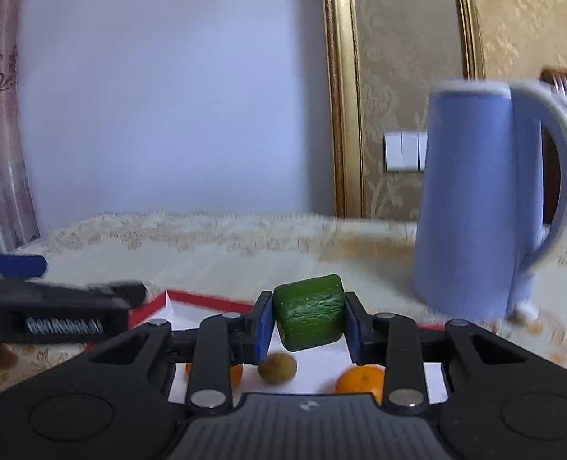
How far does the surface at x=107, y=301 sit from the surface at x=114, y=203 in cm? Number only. 109.2
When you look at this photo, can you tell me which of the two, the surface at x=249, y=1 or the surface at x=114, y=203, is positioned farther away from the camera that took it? surface at x=114, y=203
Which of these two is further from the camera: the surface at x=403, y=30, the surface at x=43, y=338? surface at x=403, y=30
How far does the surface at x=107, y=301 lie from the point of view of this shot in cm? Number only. 13.4
